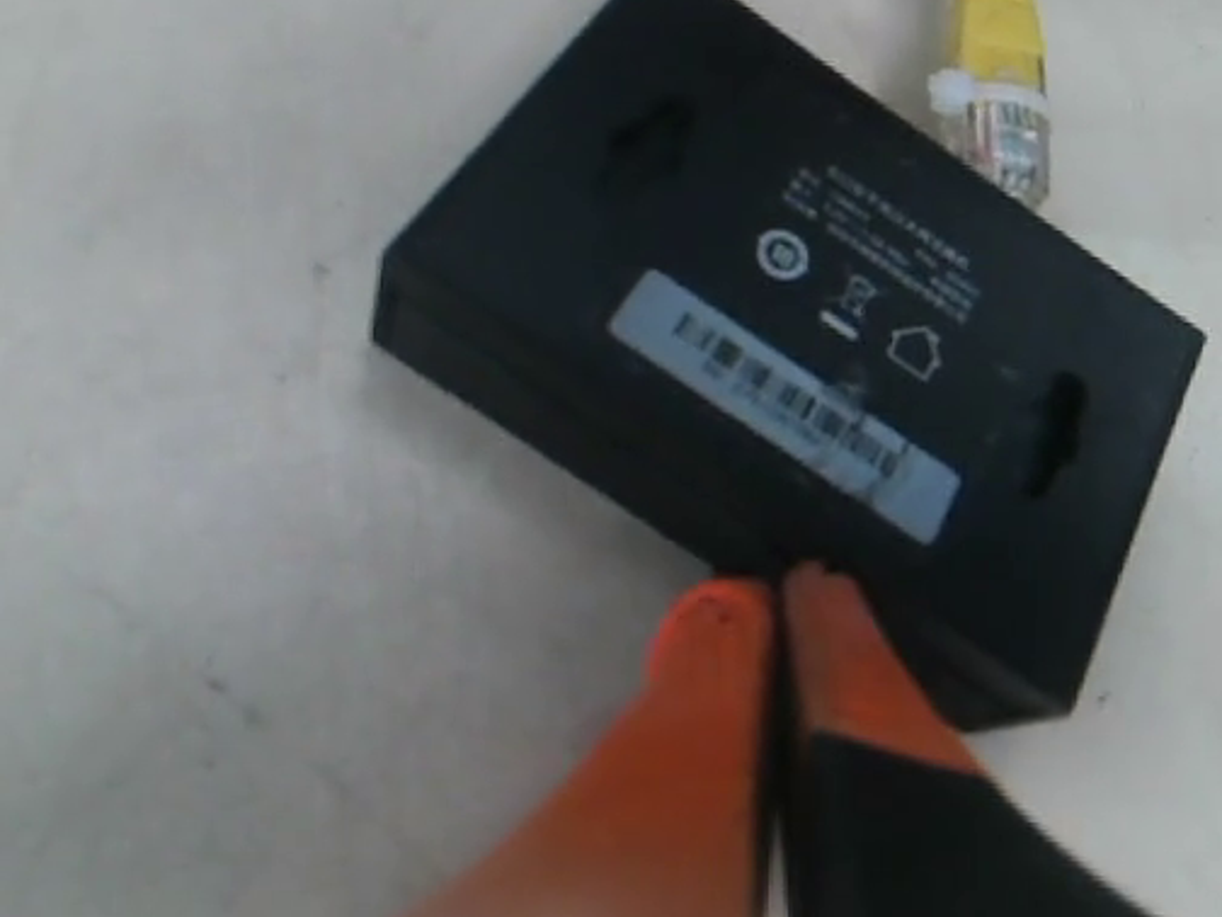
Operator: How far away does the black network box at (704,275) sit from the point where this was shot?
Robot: 11.7 centimetres.
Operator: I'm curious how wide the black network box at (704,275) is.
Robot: 5.2 centimetres.
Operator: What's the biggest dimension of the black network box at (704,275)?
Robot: 7.6 centimetres.
